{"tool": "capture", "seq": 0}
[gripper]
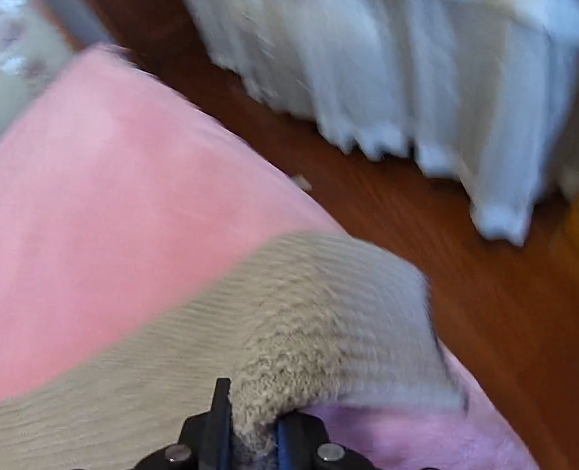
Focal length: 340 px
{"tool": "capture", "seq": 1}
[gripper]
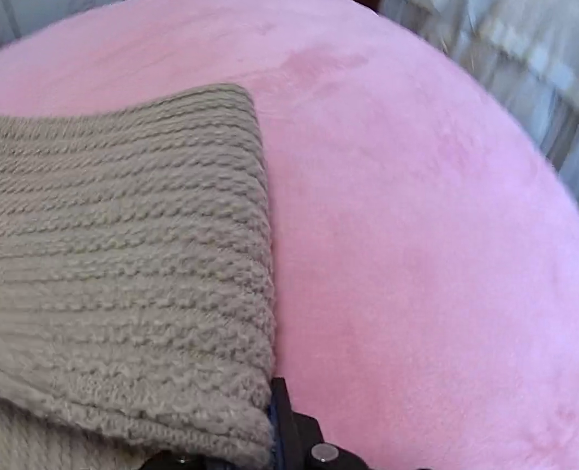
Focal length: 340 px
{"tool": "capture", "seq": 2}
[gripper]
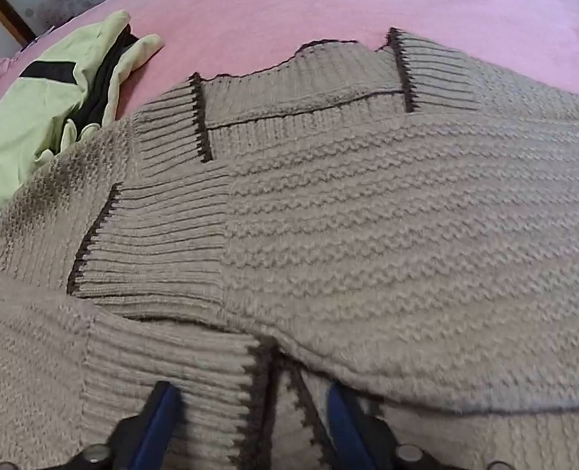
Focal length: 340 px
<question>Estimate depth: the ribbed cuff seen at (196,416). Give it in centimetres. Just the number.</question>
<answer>10.3</answer>
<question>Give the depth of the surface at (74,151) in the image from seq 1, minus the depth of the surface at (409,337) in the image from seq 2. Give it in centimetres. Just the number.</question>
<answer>7.1</answer>
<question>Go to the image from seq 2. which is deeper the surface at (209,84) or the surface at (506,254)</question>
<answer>surface at (209,84)</answer>
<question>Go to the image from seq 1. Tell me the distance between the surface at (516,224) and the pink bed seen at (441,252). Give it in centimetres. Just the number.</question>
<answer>8.3</answer>
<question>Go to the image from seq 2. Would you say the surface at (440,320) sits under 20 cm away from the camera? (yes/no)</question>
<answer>Yes</answer>
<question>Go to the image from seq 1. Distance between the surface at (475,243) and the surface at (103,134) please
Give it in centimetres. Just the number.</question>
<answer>24.8</answer>
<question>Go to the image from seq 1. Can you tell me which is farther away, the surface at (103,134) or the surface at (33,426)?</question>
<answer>surface at (103,134)</answer>
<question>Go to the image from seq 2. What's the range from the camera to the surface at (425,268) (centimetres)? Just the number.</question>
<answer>12.4</answer>
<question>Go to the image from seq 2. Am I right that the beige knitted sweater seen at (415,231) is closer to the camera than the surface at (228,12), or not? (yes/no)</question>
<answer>Yes</answer>
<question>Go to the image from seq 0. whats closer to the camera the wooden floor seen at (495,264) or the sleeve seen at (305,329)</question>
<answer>sleeve</answer>
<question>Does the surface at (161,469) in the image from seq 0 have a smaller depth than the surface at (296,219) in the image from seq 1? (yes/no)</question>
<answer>Yes</answer>
